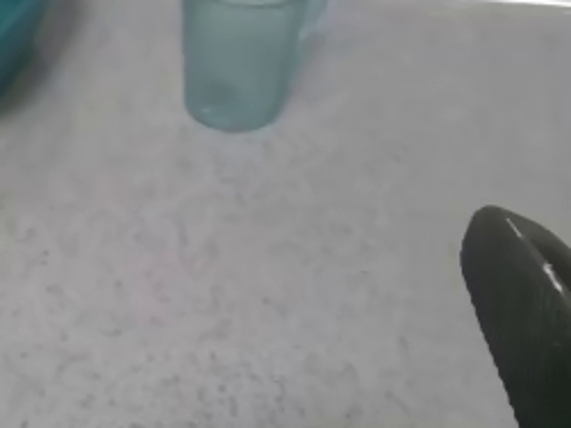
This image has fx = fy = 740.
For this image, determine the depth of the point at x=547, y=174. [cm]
about 55.1 centimeters
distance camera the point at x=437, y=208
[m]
about 0.516 meters
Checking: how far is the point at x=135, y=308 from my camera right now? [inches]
about 16.8 inches
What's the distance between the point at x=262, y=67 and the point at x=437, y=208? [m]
about 0.148 meters
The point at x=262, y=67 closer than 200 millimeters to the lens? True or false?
false
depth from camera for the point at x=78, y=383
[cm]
about 38.9 centimeters
